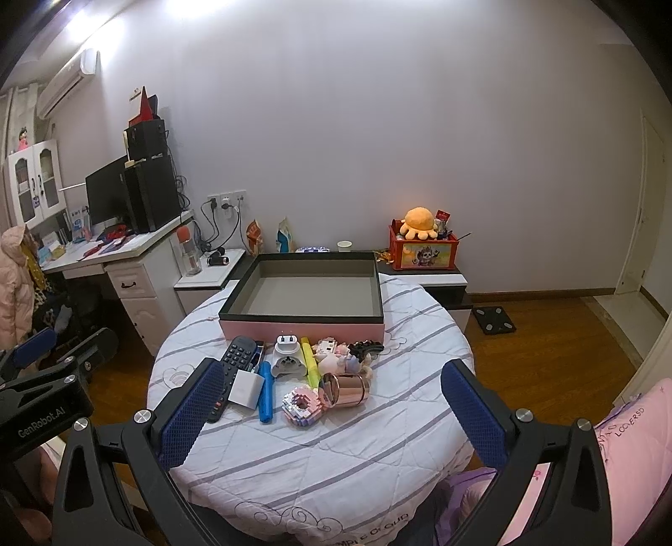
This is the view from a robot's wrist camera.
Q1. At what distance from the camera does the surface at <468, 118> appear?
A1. That's 100.3 centimetres.

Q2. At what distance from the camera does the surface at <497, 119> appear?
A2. That's 97.3 centimetres.

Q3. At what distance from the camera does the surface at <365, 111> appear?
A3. That's 104.8 centimetres.

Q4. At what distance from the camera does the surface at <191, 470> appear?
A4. That's 23.1 centimetres.

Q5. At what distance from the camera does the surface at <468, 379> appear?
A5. That's 8.6 centimetres.

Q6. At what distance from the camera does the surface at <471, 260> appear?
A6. That's 144.0 centimetres.

